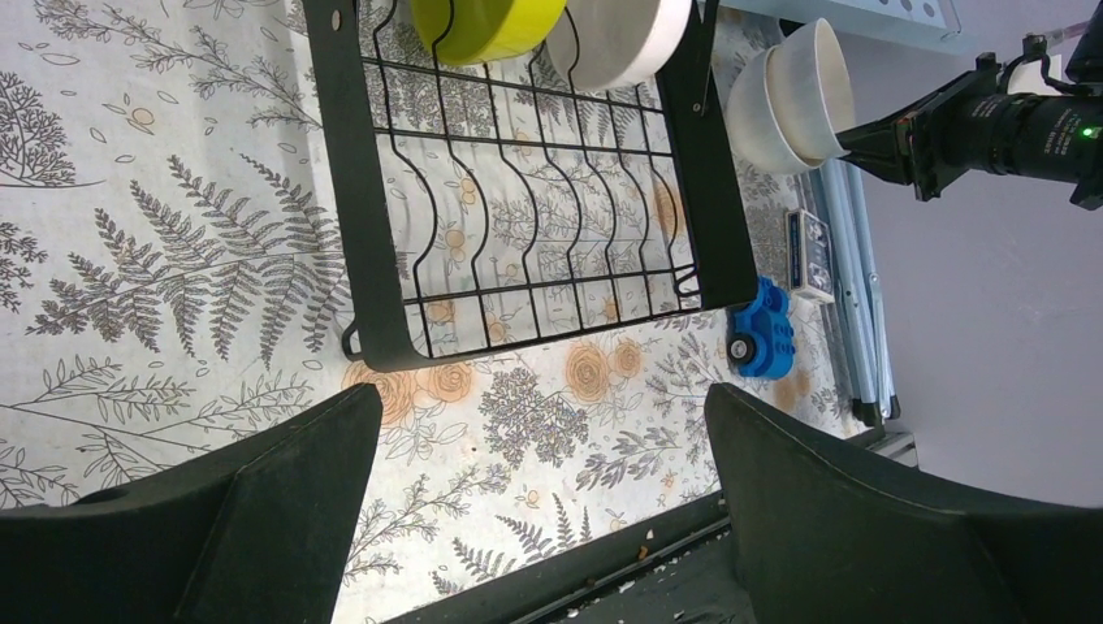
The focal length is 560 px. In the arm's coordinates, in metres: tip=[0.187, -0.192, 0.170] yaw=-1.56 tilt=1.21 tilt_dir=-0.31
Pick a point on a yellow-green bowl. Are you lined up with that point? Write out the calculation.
Yellow-green bowl: at (500, 26)
Where the gripper would land if lowered straight down: (334, 410)
Error right in the picture ≈ 0.034 m
Error up in the picture ≈ 0.182 m
Picture right, in the arm's axes = (cos(yaw), sin(yaw)) = (cos(-1.56), sin(-1.56)) = (0.011, -1.000)
Picture up, in the arm's axes = (-sin(yaw), cos(yaw)) = (1.000, 0.011)
Move = error right · picture right + error up · picture up = 0.034 · (0.011, -1.000) + 0.182 · (1.000, 0.011) = (0.182, -0.032) m
Goal = tip + move = (0.187, -0.192) + (0.182, -0.032) = (0.369, -0.224) m
Length of the move = √(0.182² + (-0.032)²) = 0.185 m
Lined up (within 0.02 m)? 0.185 ≥ 0.02, so no
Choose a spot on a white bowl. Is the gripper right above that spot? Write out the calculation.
White bowl: at (760, 146)
Where the gripper would land if lowered straight down: (334, 410)
Error right in the picture ≈ 0.345 m
Error up in the picture ≈ 0.248 m
Picture right, in the arm's axes = (cos(yaw), sin(yaw)) = (cos(-1.56), sin(-1.56)) = (0.011, -1.000)
Picture up, in the arm's axes = (-sin(yaw), cos(yaw)) = (1.000, 0.011)
Move = error right · picture right + error up · picture up = 0.345 · (0.011, -1.000) + 0.248 · (1.000, 0.011) = (0.252, -0.342) m
Goal = tip + move = (0.187, -0.192) + (0.252, -0.342) = (0.439, -0.534) m
Length of the move = √(0.252² + (-0.342)²) = 0.425 m
Lined up (within 0.02 m)? 0.425 ≥ 0.02, so no
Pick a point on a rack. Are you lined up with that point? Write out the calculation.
Rack: at (541, 220)
Where the gripper would land if lowered straight down: (334, 410)
Error right in the picture ≈ 0.125 m
Error up in the picture ≈ 0.131 m
Picture right, in the arm's axes = (cos(yaw), sin(yaw)) = (cos(-1.56), sin(-1.56)) = (0.011, -1.000)
Picture up, in the arm's axes = (-sin(yaw), cos(yaw)) = (1.000, 0.011)
Move = error right · picture right + error up · picture up = 0.125 · (0.011, -1.000) + 0.131 · (1.000, 0.011) = (0.132, -0.124) m
Goal = tip + move = (0.187, -0.192) + (0.132, -0.124) = (0.319, -0.316) m
Length of the move = √(0.132² + (-0.124)²) = 0.181 m
Lined up (within 0.02 m)? 0.181 ≥ 0.02, so no
